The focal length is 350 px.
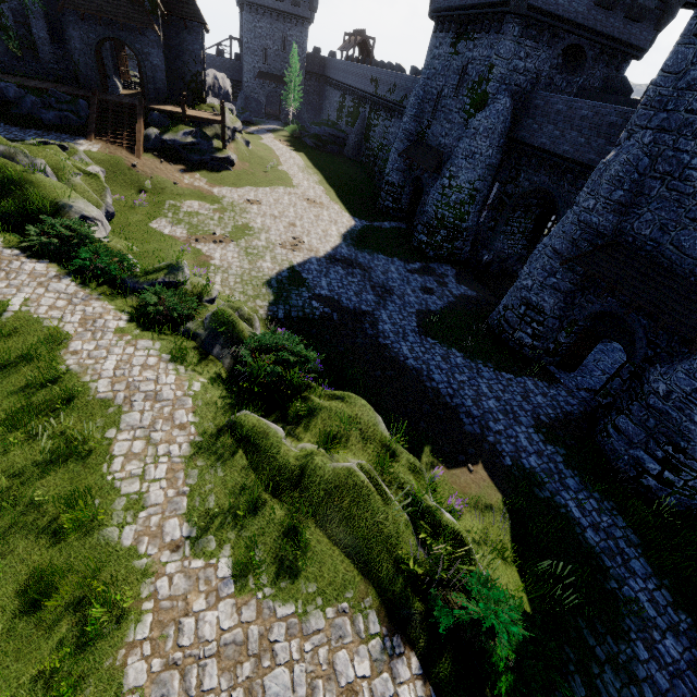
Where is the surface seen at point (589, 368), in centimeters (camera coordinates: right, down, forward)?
(1304, 109, 1884)

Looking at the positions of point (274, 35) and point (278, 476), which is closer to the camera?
point (278, 476)

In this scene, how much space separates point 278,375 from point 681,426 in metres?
13.8

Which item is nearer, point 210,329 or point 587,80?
point 210,329

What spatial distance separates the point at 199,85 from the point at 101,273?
95.2 feet

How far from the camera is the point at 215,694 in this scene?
17.3 ft

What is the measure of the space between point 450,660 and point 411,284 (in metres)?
18.9

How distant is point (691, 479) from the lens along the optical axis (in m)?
12.1

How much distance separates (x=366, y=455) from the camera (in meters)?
8.73

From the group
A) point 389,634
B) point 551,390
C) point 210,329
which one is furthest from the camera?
point 551,390

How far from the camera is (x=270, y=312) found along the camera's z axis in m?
16.6

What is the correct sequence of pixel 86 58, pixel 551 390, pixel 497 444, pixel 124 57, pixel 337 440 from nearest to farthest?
1. pixel 337 440
2. pixel 497 444
3. pixel 551 390
4. pixel 86 58
5. pixel 124 57

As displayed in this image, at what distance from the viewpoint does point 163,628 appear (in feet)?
18.6

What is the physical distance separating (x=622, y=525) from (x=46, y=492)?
16179 millimetres

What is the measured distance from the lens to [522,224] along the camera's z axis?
84.3 ft

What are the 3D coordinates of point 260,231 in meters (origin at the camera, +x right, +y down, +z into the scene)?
(-5.83, -7.78, 23.17)

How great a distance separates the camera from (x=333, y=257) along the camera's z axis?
2248cm

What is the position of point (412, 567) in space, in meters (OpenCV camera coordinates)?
(1.18, 4.07, 6.47)

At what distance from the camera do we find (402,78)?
36000 millimetres

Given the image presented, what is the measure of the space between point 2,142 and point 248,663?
26.5 meters

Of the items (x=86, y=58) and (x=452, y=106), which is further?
(x=86, y=58)

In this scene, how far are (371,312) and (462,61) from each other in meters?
19.1

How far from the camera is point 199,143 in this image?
2889 cm
